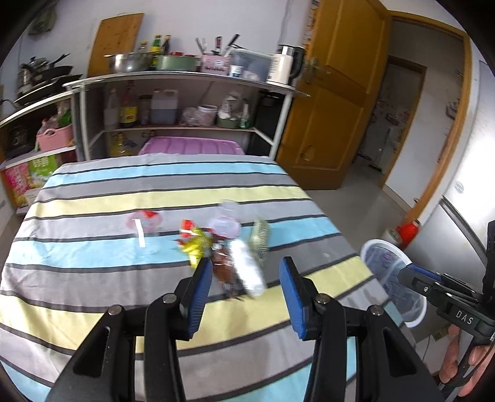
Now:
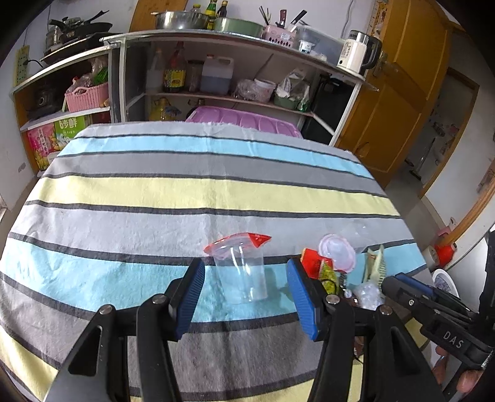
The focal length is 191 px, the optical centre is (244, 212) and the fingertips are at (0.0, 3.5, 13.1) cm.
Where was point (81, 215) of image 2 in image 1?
[65, 220]
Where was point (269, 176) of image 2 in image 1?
[181, 186]
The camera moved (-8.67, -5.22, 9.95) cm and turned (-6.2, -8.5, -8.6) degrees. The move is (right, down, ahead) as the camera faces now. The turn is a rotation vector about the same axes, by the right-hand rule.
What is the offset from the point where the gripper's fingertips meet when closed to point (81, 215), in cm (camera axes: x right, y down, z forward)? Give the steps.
Match in image 1: (65, 220)
Lens distortion: too large to triangulate
Depth ~ 13.7 cm
Right of the camera ~ -16.2 cm
Down from the camera ~ 0.3 cm
Offset = (right, down, depth) - fingertips = (-16.2, 0.3, 13.7) - (0.0, 3.5, 13.1) = (-16.2, -3.2, 0.6) cm
Between the fingers? no
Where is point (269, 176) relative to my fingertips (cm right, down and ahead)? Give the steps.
Match in image 1: (181, 186)
Lens distortion: too large to triangulate
Depth ~ 23.9 cm
Right of the camera = (x - centre x) * depth / focal length = (269 - 244) * 23.9 / 191 = 3.1 cm
Down from the camera = (y - centre y) * depth / focal length = (176 - 212) * 23.9 / 191 = -4.5 cm
Offset = (right, down, depth) - fingertips = (3.1, -4.5, 23.9) - (0.0, 3.5, 13.1) = (3.1, -8.0, 10.8) cm
Between the fingers? no
